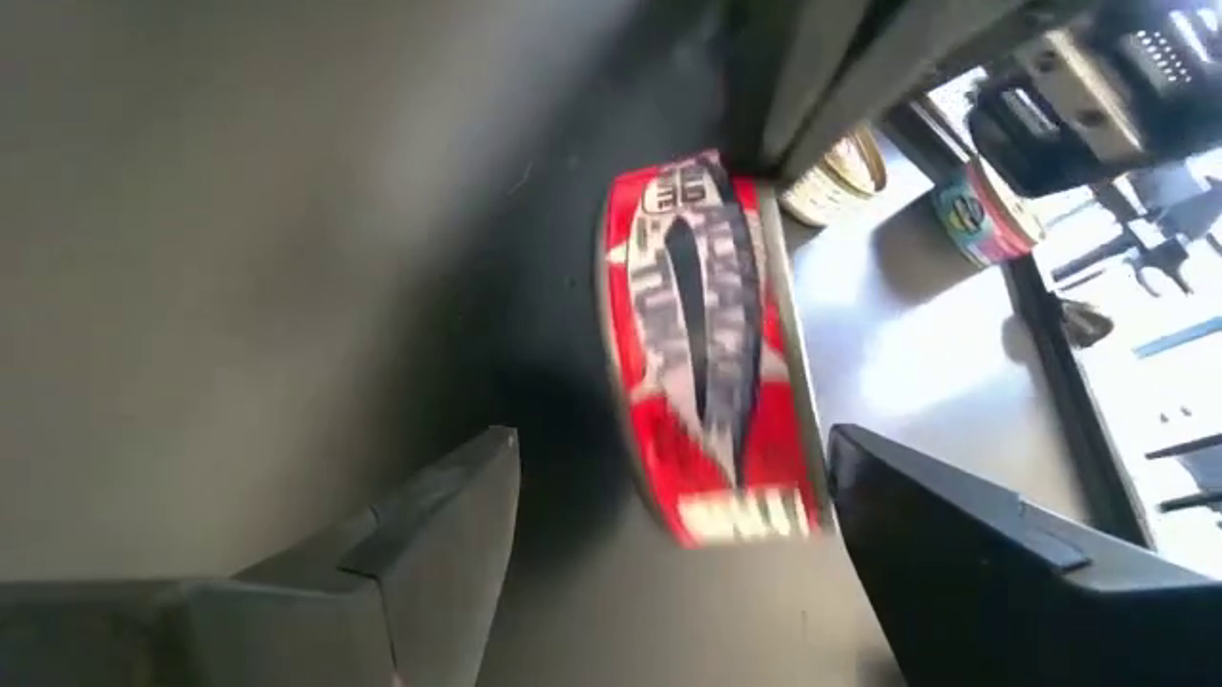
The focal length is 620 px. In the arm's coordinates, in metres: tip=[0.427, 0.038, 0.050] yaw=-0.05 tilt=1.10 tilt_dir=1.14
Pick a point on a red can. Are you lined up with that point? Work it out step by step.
Red can: pixel (707, 363)
Spot straight below the gripper: (684, 453)
Error right in the image ≈ -0.007 m (measured parallel to the ground, though from here the point appears right of the landing spot)
Error up in the image ≈ 0.008 m
Image right, in the arm's axes = (cos(yaw), sin(yaw)) = (cos(-0.05), sin(-0.05)) = (0.999, -0.050)
Image up, in the arm's axes = (-sin(yaw), cos(yaw)) = (0.050, 0.999)
Move = error right × image right + error up × image up = -0.007 × (0.999, -0.050) + 0.008 × (0.050, 0.999) = (-0.007, 0.008) m
Target = tip + move = (0.427, 0.038) + (-0.007, 0.008) = (0.420, 0.046) m
Distance to move = √((-0.007)² + 0.008²) = 0.011 m
Lined up (within 0.02 m)? 0.011 < 0.02, so yes
